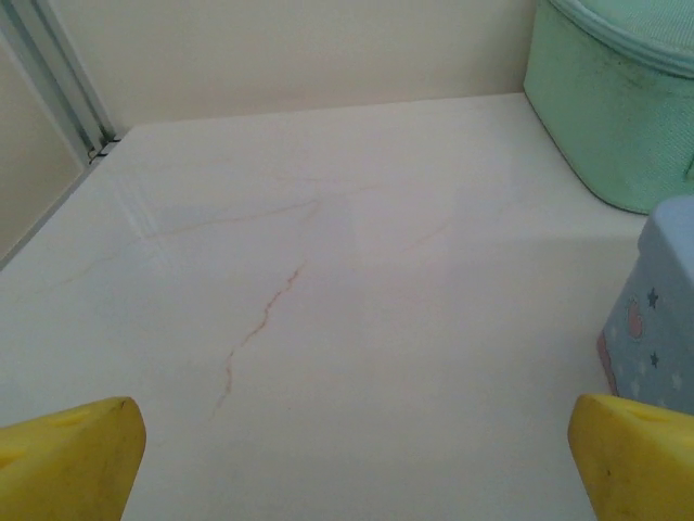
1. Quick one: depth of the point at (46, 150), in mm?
I'd estimate 417 mm.
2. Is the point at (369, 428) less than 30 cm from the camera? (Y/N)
Y
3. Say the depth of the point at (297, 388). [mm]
It's roughly 197 mm from the lens.
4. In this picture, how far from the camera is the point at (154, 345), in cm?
That's 22.5 cm.
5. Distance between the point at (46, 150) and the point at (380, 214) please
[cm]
35.4 cm
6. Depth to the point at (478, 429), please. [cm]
Roughly 17.3 cm from the viewpoint.
